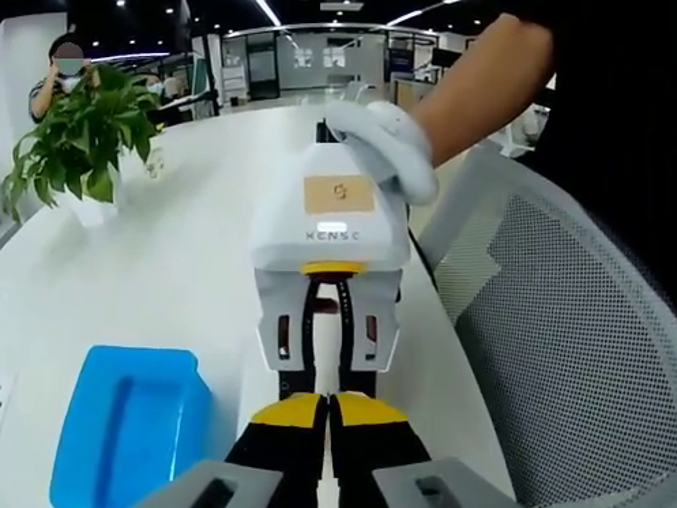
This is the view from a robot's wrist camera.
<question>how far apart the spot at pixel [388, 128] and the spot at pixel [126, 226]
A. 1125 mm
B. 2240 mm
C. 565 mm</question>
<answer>C.</answer>
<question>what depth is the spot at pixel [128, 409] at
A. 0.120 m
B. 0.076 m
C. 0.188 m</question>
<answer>C.</answer>
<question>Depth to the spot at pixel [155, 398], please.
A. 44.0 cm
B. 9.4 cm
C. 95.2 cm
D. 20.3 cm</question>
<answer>D.</answer>
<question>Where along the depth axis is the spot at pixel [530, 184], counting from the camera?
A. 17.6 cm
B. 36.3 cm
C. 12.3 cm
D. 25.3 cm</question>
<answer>D.</answer>
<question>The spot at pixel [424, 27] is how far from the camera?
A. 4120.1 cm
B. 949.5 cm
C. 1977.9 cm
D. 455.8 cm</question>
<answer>D.</answer>
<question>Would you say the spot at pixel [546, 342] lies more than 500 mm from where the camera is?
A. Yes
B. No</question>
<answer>B.</answer>
